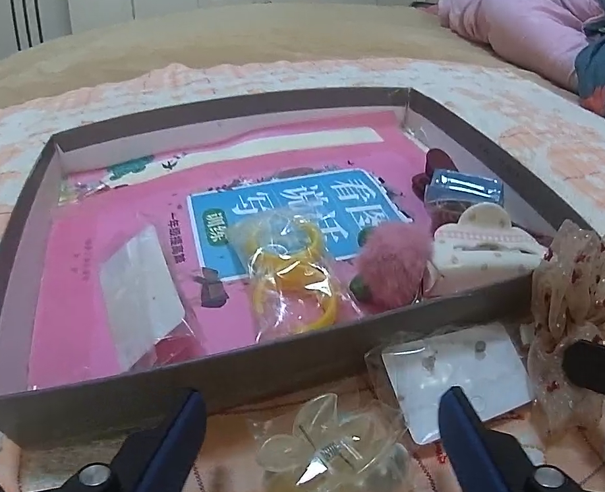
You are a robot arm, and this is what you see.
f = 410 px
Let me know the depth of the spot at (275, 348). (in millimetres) About 124 mm.
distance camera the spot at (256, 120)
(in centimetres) About 30.7 cm.
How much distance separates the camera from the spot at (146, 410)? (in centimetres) About 12.3 cm.
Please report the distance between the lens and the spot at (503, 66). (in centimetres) About 70.4 cm.
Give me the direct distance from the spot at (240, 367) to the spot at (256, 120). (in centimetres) About 22.9 cm.
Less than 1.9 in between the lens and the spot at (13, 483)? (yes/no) No.
